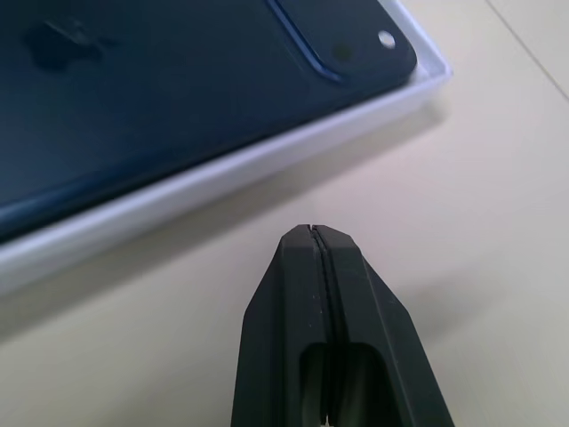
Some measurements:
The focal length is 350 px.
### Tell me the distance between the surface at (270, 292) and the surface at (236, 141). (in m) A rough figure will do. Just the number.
0.05

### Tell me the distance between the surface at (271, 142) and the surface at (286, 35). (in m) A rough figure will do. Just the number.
0.04

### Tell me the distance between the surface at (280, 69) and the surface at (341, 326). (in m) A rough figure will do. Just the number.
0.08

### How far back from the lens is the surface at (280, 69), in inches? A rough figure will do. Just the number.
4

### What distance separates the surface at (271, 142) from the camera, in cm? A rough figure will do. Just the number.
10

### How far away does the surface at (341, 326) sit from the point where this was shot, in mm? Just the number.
61

